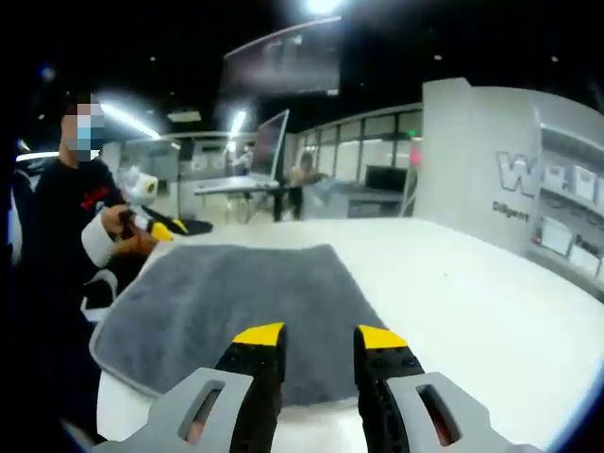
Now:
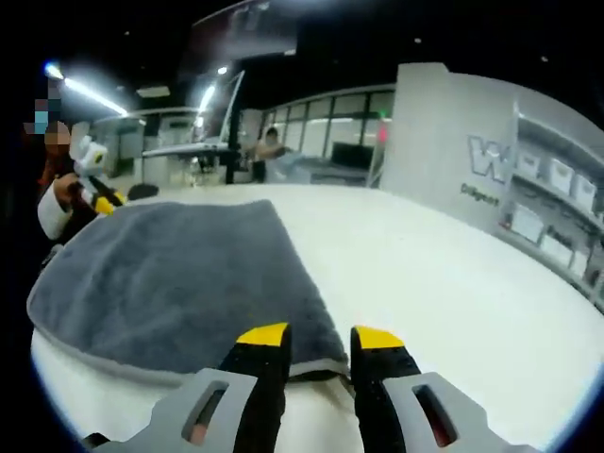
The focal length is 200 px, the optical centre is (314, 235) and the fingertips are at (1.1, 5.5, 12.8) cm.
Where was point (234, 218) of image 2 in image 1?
[301, 263]
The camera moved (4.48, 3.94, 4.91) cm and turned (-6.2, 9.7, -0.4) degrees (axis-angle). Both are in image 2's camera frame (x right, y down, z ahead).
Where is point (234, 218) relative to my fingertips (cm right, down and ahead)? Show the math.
Match in image 1: (301, 263)
Lens distortion: too large to triangulate
Estimated depth: about 29.6 cm
Right of the camera: about -12.6 cm
Down from the camera: about -2.6 cm
Offset = (right, down, depth) - fingertips = (-12.6, -2.6, 29.6) - (1.1, 5.5, 12.8) = (-13.7, -8.1, 16.8) cm
Would closing now pinch that exact spot? no
